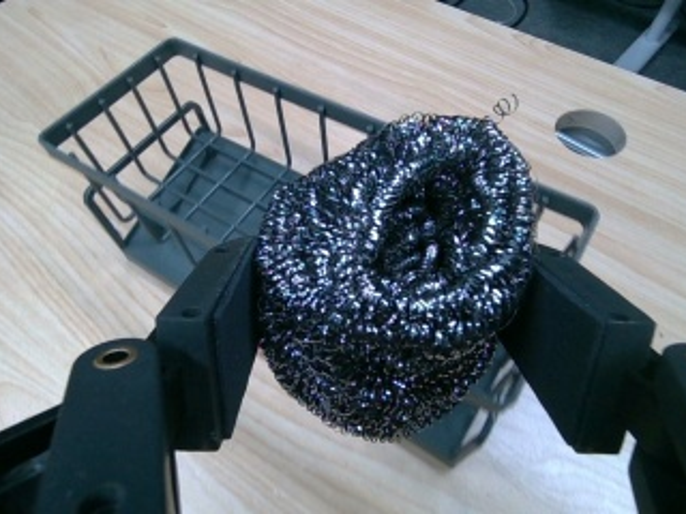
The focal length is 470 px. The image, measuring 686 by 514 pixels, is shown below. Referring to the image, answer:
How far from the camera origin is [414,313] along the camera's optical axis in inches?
2.81

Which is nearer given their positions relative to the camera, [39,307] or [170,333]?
[170,333]

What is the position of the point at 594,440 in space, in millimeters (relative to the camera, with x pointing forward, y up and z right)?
(76, -30, 41)

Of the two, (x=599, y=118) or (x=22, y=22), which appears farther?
(x=22, y=22)

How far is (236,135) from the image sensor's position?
1.169ft

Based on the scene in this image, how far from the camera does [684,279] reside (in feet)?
0.90

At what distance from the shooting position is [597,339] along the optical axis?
0.229 ft

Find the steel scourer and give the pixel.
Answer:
(395, 270)

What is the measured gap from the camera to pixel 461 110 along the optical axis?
1.177 ft

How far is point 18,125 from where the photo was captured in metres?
0.38

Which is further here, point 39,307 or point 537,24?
point 537,24

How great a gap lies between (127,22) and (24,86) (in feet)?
0.37

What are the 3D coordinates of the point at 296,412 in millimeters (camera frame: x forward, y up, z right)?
(243, -81, -24)

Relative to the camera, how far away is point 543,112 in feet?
1.16

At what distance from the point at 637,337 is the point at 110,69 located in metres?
0.46

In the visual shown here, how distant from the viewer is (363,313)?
0.07 m

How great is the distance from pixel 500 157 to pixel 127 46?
1.471 ft

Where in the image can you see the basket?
(157,161)

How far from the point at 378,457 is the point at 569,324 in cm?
17.8
